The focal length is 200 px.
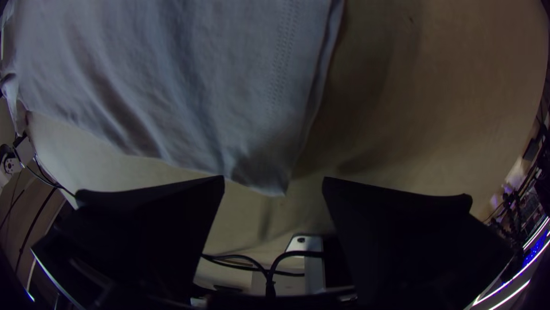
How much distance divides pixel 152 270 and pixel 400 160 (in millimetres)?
148

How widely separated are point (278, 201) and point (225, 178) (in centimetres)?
4.4

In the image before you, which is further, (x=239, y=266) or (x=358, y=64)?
(x=239, y=266)

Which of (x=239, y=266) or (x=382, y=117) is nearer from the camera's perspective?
(x=382, y=117)

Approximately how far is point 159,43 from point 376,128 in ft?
0.41

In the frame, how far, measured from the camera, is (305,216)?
14.9 centimetres

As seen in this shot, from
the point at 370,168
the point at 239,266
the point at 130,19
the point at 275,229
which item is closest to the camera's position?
the point at 130,19

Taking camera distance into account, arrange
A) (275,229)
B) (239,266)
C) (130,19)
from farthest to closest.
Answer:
(239,266) > (275,229) > (130,19)

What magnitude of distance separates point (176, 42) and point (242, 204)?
0.12m

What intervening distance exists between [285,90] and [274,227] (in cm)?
12.7

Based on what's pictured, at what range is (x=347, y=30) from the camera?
2.95 inches

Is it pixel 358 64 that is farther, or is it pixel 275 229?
pixel 275 229

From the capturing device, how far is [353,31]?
0.246 ft

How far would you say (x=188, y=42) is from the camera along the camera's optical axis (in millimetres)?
80

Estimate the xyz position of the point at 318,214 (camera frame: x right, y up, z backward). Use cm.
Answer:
(3.7, -6.9, -14.8)

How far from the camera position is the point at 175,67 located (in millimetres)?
87

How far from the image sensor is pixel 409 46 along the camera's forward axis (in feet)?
0.24

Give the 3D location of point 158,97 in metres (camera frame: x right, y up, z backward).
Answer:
(-0.065, 0.019, -0.097)

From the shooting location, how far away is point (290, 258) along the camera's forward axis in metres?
0.20

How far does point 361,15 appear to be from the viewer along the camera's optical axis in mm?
70

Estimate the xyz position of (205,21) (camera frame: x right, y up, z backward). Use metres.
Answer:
(-0.031, 0.049, -0.075)

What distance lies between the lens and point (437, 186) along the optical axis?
0.13 meters

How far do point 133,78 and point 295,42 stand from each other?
93 millimetres
